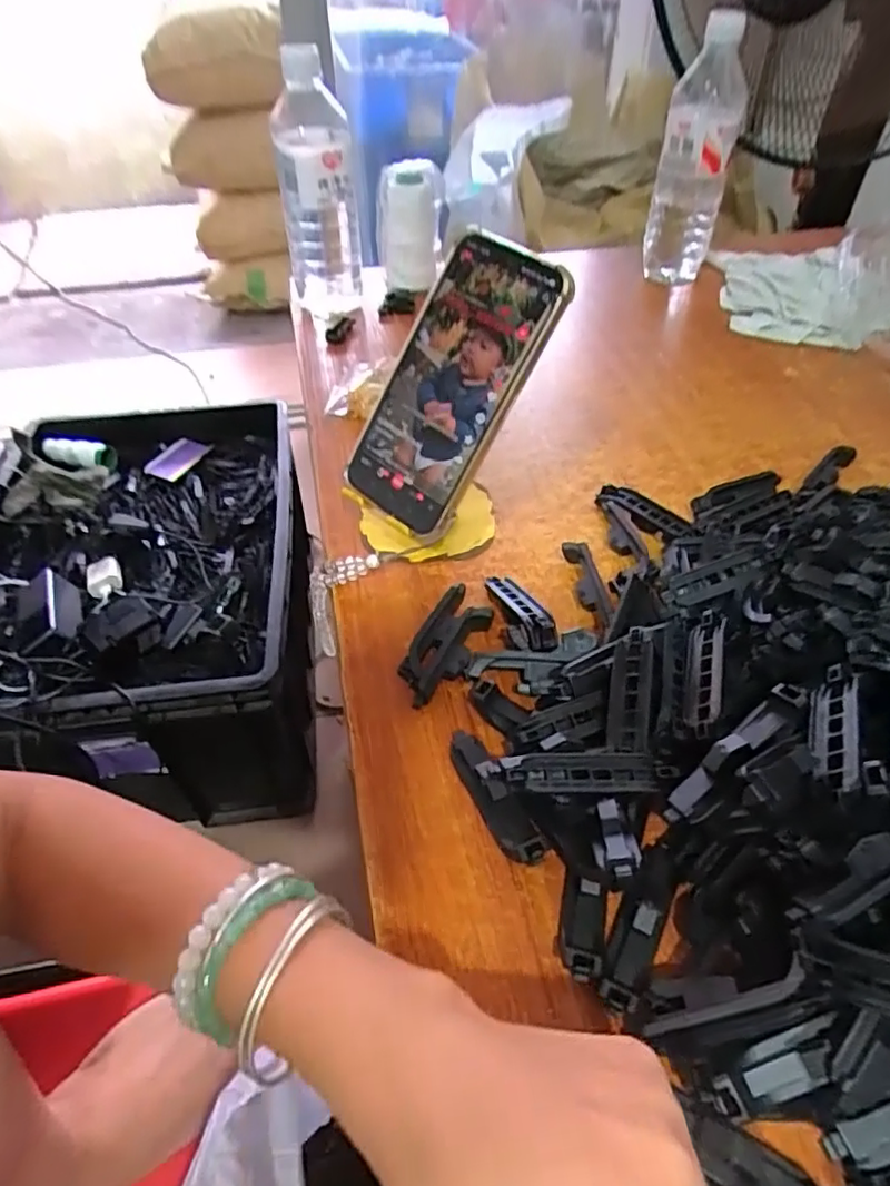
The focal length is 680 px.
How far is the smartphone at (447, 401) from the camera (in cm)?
39.9
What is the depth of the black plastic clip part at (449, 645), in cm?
38.0
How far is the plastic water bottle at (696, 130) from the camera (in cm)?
69.3
